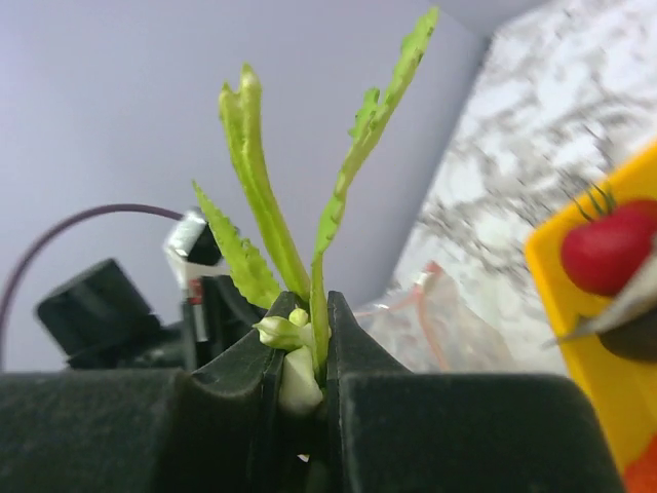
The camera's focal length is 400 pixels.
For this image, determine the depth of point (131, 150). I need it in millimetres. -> 609 mm
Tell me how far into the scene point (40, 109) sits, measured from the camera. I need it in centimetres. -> 56.5 cm
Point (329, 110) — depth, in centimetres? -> 68.7 cm
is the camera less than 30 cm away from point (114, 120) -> no
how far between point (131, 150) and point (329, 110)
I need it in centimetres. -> 32.1 cm
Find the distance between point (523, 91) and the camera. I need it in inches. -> 22.3 in
